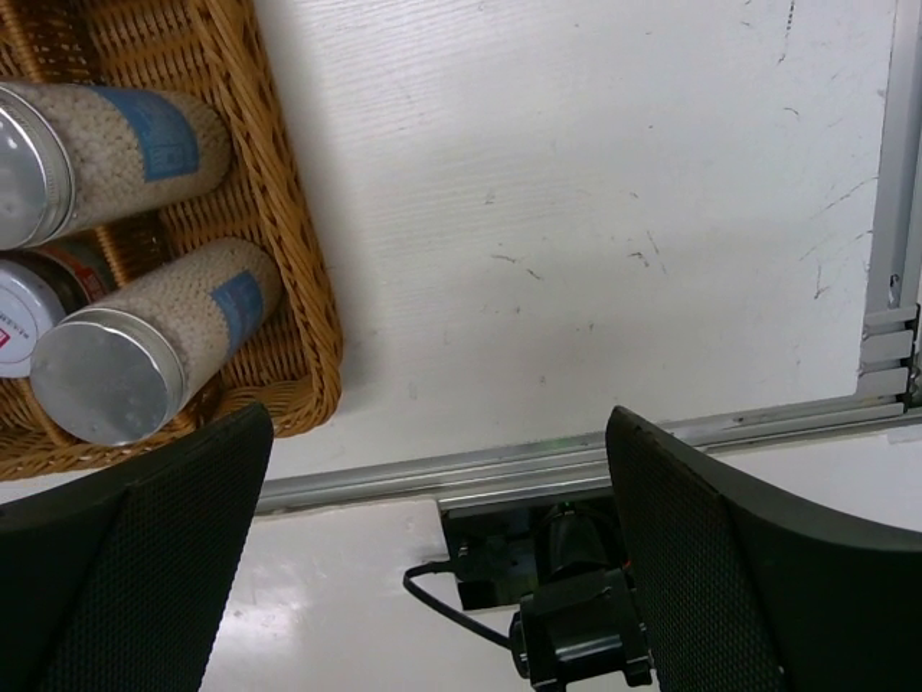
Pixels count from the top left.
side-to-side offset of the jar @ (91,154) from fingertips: 13.9cm left.
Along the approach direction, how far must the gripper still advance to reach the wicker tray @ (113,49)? ~24.8cm.
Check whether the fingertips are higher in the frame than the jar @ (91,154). No.
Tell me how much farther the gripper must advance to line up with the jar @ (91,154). ~11.5cm.
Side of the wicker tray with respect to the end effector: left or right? Left.
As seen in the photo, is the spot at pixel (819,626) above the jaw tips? No.
